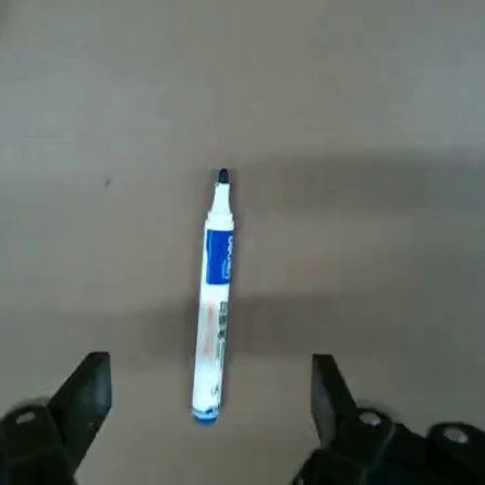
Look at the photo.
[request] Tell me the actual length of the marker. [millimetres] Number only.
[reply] 137
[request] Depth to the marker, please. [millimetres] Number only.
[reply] 211
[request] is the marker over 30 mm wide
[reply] no
